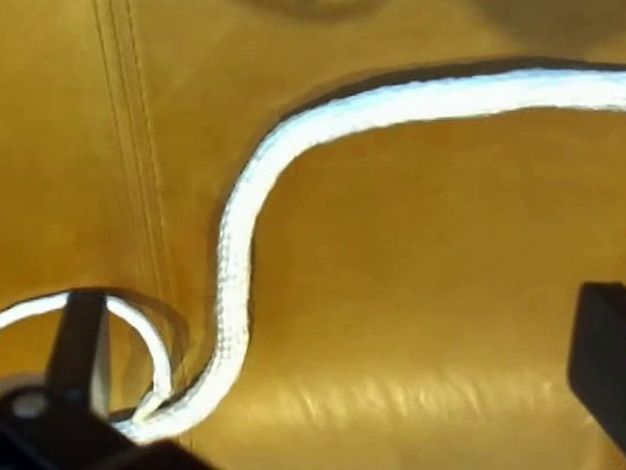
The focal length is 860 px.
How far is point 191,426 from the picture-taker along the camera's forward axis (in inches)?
15.47

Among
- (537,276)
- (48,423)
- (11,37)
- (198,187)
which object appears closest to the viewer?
(48,423)

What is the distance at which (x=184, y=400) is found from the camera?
0.382m

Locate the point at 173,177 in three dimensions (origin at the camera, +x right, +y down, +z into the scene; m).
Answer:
(-0.056, -0.023, 0.336)

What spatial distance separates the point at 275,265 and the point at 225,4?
0.114 meters

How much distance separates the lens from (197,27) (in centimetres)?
30.5

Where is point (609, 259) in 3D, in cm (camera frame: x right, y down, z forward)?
(12.0, 1.0, 37.2)

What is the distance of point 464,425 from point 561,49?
0.552 ft

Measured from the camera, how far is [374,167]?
0.342 meters

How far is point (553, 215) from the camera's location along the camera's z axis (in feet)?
1.179

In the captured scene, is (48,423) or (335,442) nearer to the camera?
(48,423)

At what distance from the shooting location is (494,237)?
36.3cm

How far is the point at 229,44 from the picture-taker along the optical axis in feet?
1.015

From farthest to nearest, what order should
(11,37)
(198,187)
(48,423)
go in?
1. (198,187)
2. (11,37)
3. (48,423)

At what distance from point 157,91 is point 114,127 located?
0.023m

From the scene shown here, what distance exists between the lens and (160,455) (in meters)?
0.098

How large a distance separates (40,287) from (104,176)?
0.202 ft

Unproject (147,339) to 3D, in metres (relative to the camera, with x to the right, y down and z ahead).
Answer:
(-0.073, 0.046, 0.371)

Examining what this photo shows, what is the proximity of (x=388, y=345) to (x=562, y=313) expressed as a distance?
7.3cm

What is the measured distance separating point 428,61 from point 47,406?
238 mm

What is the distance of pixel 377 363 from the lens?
388mm

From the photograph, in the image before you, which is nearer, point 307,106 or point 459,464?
point 307,106

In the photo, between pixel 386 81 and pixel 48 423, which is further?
pixel 386 81
